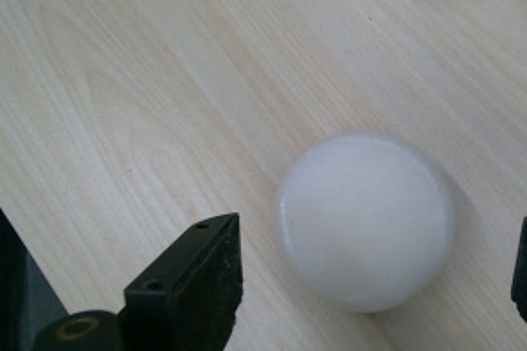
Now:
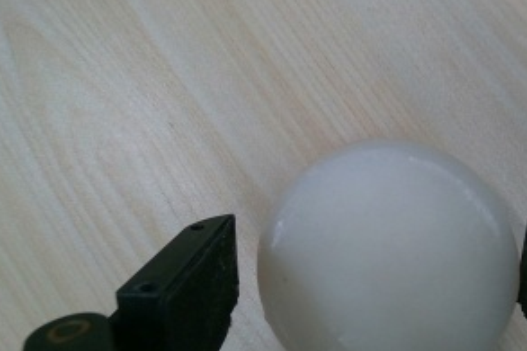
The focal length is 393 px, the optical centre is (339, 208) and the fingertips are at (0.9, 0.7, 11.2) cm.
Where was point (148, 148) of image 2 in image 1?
[188, 153]
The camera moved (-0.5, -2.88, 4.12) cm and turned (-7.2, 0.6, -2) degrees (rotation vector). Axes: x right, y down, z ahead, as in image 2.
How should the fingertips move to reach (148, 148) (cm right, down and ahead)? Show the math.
In image 1: (188, 153)
Lens distortion: small
Corrected for the turn = (188, 153) rotated by (7.2, -0.6, 2) degrees = (182, 96)
Disparity in y = 96 - 148 = -52 px
Pixels from centre = 96 - 208 = -112 px
Depth = (focal length * move down - pixels from centre * move ahead) / disparity = (393 * (-2.88) - (-112) * 4.12) / (-52) = (-1131.84 - (-461.44)) / (-52) = -670.4 / (-52) = 12.9 cm
Right of the camera = (x - centre x) * depth / focal length = (148 - 339) * 12.9 / 393 = -6.3 cm
Down from the camera = (y - centre y) * depth / focal length = (148 - 208) * 12.9 / 393 = -2.0 cm
Offset = (right, down, depth) - fingertips = (-6.3, -2.0, 12.9) - (0.9, 0.7, 11.2) = (-7.2, -2.7, 1.7) cm
Is that point where the fingertips would close? no
